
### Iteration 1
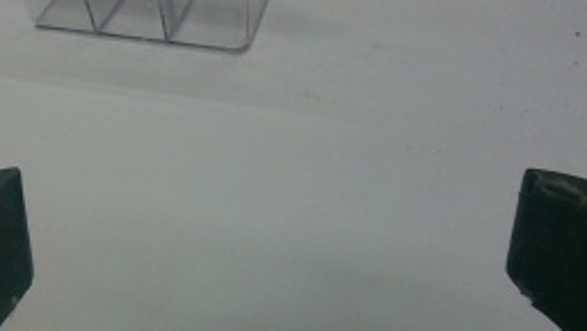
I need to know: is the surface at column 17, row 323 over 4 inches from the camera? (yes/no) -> Yes.
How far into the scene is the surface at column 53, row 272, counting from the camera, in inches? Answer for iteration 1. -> Roughly 6.7 inches.
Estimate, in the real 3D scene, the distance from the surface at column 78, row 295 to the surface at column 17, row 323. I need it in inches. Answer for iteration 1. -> Roughly 0.9 inches.

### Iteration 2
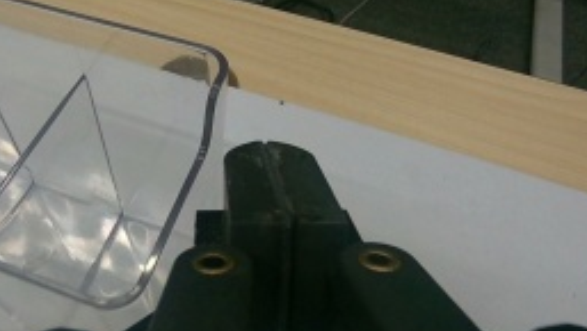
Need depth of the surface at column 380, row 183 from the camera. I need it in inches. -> Roughly 8.9 inches.
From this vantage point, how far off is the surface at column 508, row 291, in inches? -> Roughly 8.1 inches.
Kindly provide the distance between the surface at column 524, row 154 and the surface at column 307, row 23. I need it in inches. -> Roughly 5.7 inches.

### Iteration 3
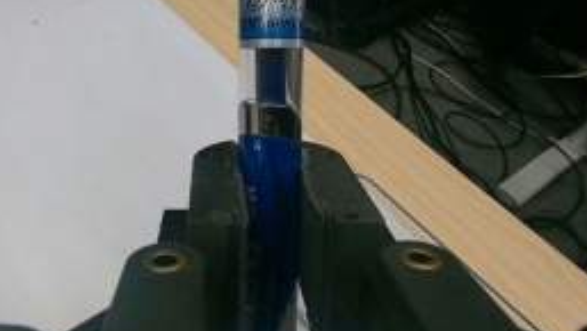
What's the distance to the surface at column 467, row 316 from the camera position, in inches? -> Roughly 2.5 inches.
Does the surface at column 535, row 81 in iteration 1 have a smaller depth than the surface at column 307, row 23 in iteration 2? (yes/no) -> Yes.
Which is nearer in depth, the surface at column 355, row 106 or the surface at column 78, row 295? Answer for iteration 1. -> The surface at column 78, row 295.
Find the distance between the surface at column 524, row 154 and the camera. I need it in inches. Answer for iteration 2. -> Roughly 11.0 inches.
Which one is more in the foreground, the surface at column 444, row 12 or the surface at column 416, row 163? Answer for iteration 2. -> The surface at column 416, row 163.
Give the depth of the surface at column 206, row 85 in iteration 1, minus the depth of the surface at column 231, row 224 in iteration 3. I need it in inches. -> 6.4 inches.
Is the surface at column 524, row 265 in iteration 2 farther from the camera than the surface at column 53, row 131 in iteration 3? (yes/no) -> No.
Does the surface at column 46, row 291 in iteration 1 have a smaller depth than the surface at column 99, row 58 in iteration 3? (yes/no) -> Yes.
